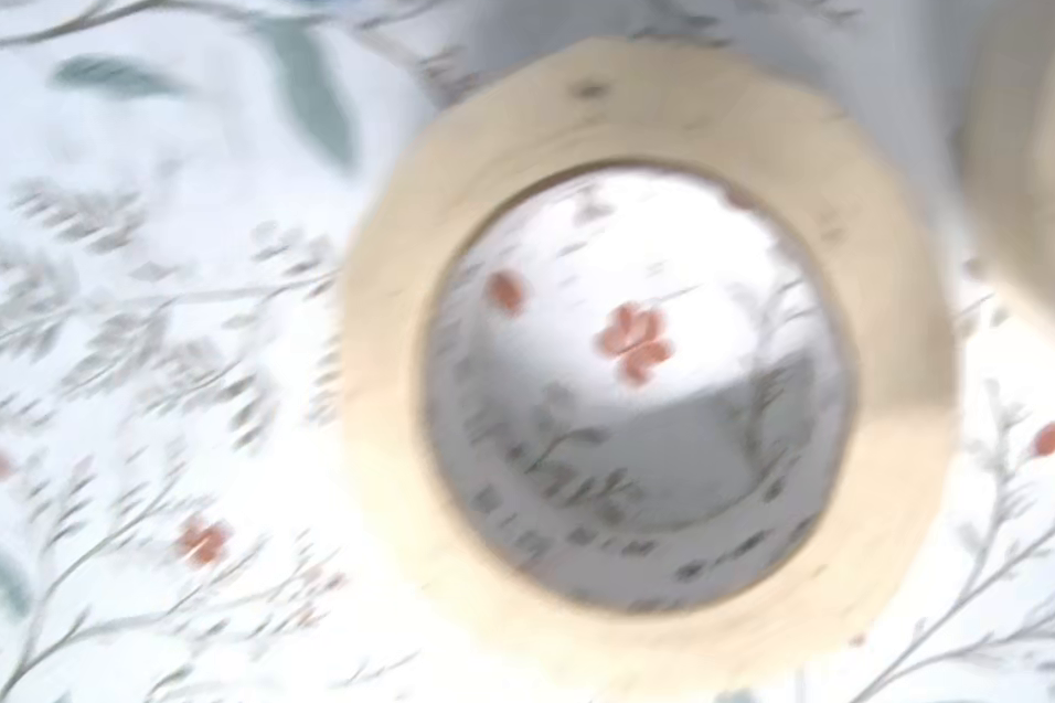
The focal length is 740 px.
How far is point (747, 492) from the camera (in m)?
0.175
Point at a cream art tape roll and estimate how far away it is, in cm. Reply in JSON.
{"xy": [649, 352], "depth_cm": 17.3}
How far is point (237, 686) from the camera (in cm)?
21.2
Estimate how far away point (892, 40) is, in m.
0.151
